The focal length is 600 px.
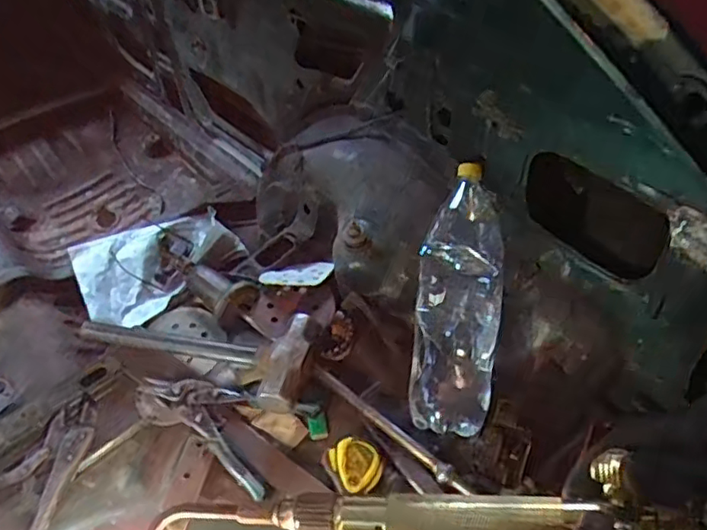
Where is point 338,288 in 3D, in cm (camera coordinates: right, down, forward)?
(-2.1, 3.5, 87.1)

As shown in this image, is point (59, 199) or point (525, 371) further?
point (59, 199)

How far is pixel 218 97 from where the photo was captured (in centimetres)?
159.1

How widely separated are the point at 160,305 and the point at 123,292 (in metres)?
0.110

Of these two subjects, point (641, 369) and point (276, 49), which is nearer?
point (641, 369)

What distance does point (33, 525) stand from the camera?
28.43 inches

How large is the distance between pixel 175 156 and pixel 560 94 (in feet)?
4.844

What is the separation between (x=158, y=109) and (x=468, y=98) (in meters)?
1.433

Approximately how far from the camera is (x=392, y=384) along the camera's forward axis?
34.64 inches

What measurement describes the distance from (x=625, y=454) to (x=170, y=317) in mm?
722

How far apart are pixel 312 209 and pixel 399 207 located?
17.3cm

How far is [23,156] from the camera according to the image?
1951mm

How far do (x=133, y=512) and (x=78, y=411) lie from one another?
6.47 inches

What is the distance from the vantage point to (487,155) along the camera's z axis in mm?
805

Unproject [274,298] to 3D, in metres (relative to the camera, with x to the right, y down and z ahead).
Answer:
(-0.117, 0.050, 0.895)

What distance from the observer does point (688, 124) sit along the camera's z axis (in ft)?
1.673

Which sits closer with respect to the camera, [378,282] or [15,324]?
[378,282]

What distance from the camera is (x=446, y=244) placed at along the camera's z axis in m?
0.762

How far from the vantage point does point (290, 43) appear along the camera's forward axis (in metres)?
1.167

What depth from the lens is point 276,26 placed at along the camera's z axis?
3.839ft

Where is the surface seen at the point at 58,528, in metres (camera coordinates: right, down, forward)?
(-0.361, 0.321, 0.739)

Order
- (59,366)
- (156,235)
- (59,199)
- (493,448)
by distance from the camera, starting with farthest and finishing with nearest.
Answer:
(59,199)
(156,235)
(59,366)
(493,448)

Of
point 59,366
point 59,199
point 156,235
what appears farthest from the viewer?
point 59,199
